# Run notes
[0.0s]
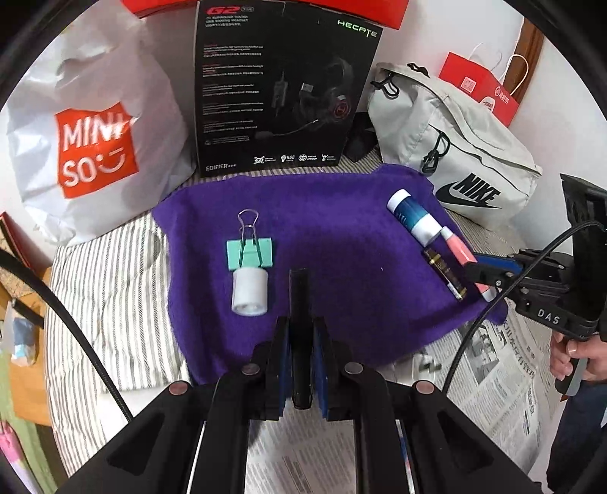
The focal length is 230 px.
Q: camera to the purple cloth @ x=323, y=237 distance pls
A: 0.249 m
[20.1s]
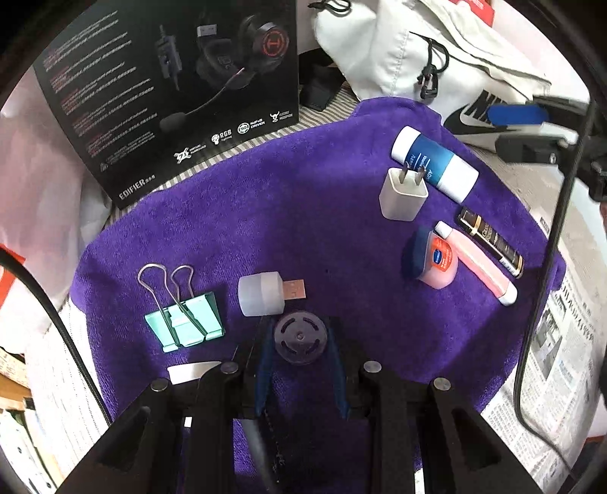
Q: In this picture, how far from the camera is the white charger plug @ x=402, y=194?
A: 0.134 m
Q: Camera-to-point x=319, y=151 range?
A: 0.164 m
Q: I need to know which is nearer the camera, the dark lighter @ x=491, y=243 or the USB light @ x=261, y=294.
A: the USB light
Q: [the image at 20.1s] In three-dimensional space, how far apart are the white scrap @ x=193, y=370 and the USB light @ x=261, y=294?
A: 0.050 m
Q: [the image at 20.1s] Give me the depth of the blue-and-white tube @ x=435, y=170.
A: 0.152 m
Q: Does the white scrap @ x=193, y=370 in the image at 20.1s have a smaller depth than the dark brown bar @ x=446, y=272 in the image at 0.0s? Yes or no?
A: yes
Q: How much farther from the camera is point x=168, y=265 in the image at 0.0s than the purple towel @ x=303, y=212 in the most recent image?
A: 0.047 m
